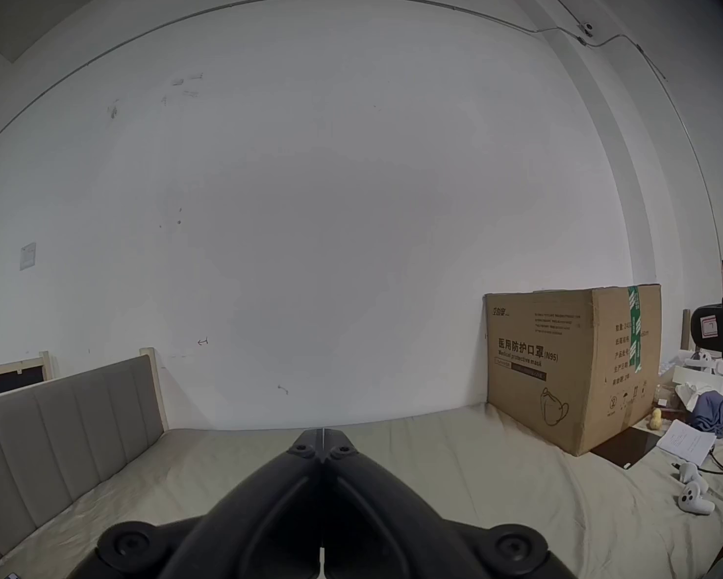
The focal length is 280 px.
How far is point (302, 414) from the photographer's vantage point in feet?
3.53

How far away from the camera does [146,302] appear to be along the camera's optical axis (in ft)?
3.30

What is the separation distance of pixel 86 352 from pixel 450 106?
2332mm

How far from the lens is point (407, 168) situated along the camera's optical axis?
120.7 cm

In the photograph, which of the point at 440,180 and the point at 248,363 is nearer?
the point at 248,363

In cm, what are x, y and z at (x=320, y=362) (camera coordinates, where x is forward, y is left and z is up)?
(110.3, 16.6, -30.0)

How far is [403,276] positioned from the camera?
46.21 inches

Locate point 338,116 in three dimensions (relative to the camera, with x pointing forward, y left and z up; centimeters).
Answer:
(118.2, 8.4, 83.6)

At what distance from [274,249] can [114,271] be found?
2.720ft

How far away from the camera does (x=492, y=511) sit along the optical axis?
460 millimetres

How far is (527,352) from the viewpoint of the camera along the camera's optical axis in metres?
0.92

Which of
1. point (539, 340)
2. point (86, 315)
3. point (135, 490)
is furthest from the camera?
point (86, 315)

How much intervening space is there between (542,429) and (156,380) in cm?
156.9

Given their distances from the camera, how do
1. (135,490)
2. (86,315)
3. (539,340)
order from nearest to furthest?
(135,490) < (539,340) < (86,315)

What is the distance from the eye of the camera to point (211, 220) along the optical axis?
1.07 meters

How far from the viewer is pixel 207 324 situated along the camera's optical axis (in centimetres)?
104.6

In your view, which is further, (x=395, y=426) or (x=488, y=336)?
(x=488, y=336)

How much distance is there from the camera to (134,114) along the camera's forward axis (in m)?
1.03

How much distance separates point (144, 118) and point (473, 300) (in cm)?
197.4

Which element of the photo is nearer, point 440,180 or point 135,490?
point 135,490

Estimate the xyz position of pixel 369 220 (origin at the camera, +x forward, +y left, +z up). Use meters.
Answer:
(1.167, -0.037, 0.295)

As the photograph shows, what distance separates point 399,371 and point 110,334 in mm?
1394

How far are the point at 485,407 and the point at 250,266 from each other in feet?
3.91
